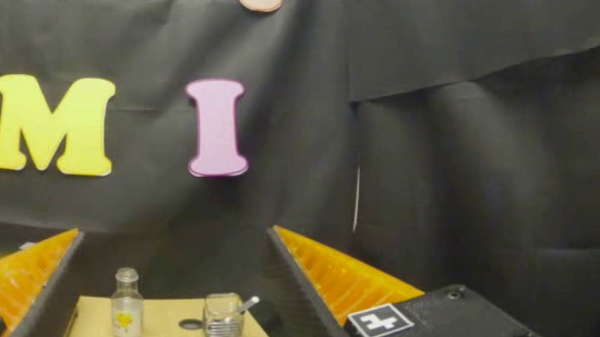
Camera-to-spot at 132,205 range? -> Approximately 91.2 centimetres
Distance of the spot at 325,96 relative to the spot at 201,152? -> Approximately 49.2 centimetres
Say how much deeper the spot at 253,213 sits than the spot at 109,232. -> Approximately 21.1 centimetres
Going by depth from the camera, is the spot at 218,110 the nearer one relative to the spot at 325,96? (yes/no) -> Yes
